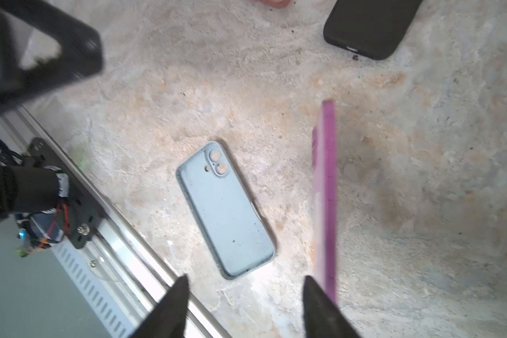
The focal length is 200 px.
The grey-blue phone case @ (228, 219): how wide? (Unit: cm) Looks like 7.5 cm.
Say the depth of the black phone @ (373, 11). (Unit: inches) About 7.8 in.
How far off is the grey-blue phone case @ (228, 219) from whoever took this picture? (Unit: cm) Estimated at 24.3 cm.
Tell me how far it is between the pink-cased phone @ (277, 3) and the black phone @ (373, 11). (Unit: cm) Roughly 10.1 cm in a straight line.
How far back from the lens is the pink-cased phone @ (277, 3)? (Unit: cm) Roughly 23.0 cm.
